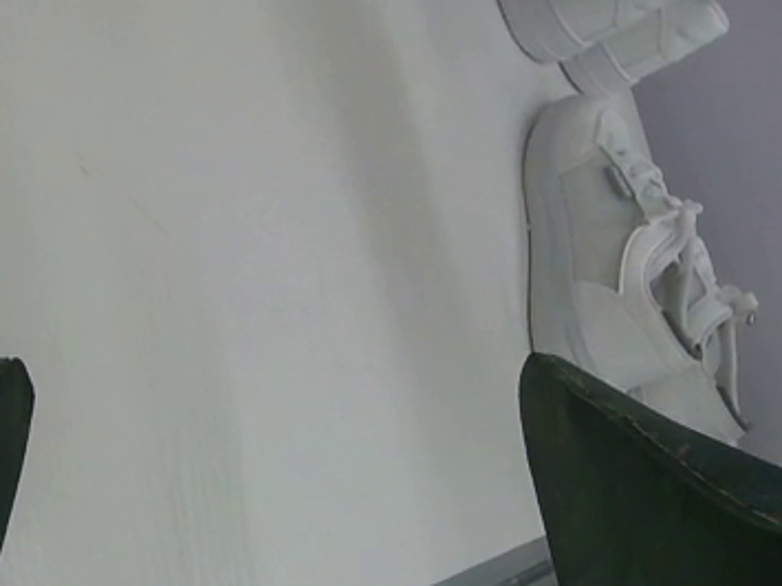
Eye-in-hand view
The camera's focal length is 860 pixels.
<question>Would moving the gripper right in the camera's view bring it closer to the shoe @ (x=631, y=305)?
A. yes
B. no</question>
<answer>A</answer>
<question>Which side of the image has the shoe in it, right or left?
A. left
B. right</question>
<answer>B</answer>
